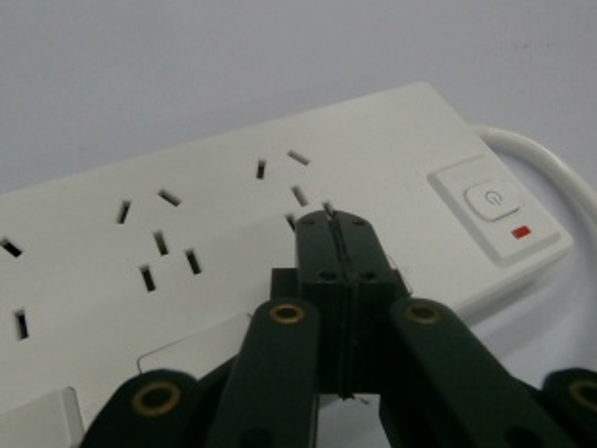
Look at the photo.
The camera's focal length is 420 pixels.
Seen from the camera, which is farther off, the surface at (18, 12) or the surface at (377, 429)? Answer in JSON.
Answer:
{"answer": "surface at (18, 12)"}
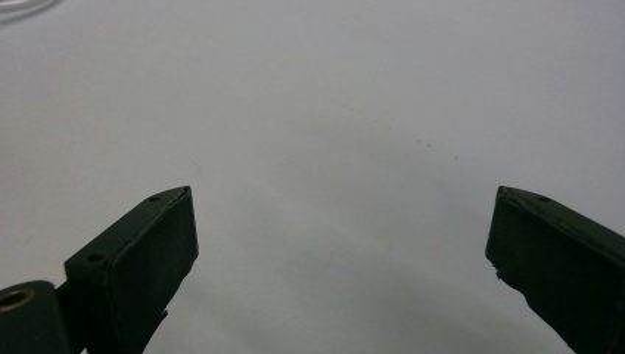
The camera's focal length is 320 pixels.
Seen from the camera, which is farther off, the surface at (62, 276) or the surface at (288, 61)? Answer in JSON.
Answer:
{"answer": "surface at (288, 61)"}
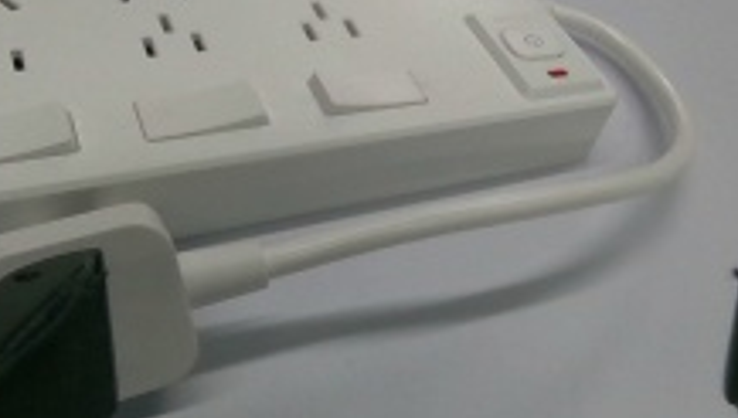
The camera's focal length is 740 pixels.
Seen from the camera, which is farther off, the surface at (525, 18) or the surface at (171, 79)? Answer in JSON.
Answer:
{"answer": "surface at (525, 18)"}
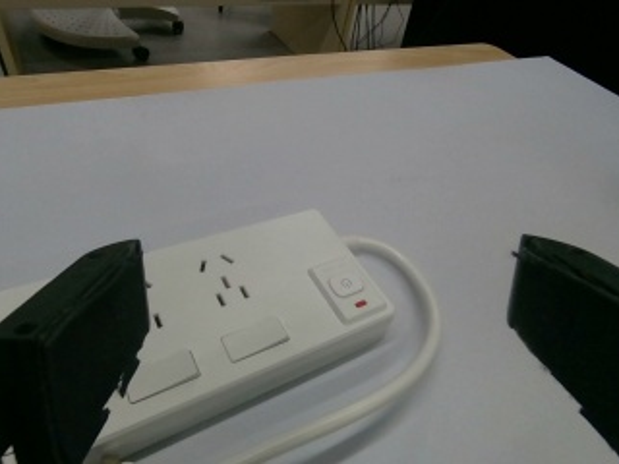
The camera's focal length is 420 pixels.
Seen from the camera, which is farther off, the surface at (351, 49) or the surface at (434, 203)? Answer in JSON.
Answer:
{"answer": "surface at (351, 49)"}
